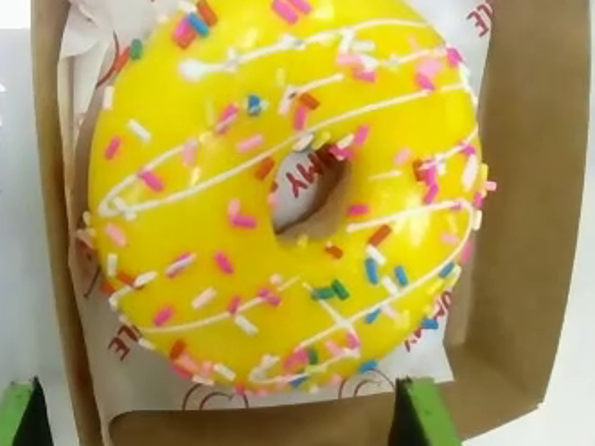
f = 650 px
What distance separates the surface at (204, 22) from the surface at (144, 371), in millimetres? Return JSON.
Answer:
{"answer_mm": 88}
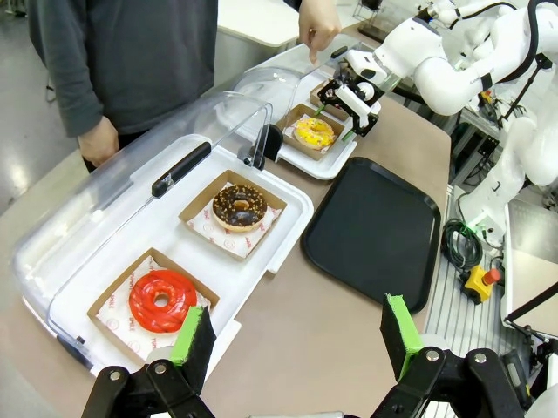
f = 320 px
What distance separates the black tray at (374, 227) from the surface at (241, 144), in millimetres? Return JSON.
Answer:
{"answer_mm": 321}
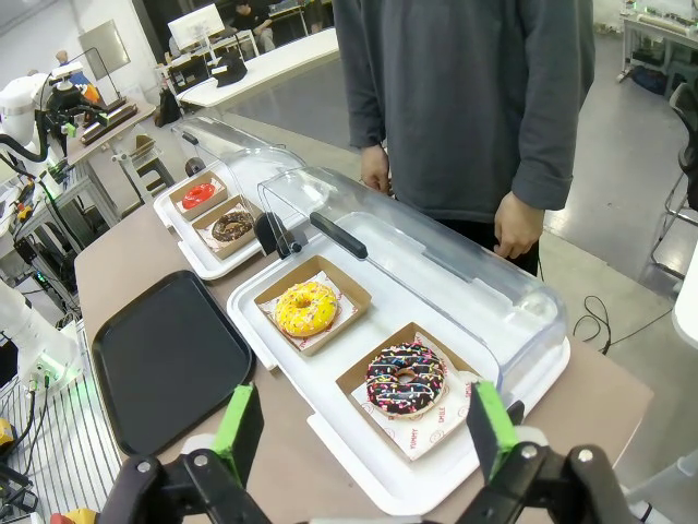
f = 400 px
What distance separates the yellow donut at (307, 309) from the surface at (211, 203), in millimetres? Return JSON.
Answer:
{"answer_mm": 468}
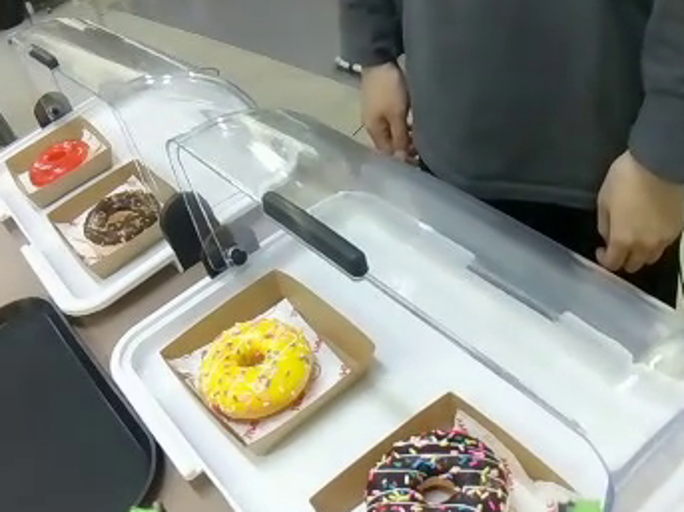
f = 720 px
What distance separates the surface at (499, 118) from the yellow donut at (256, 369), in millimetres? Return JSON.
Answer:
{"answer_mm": 333}
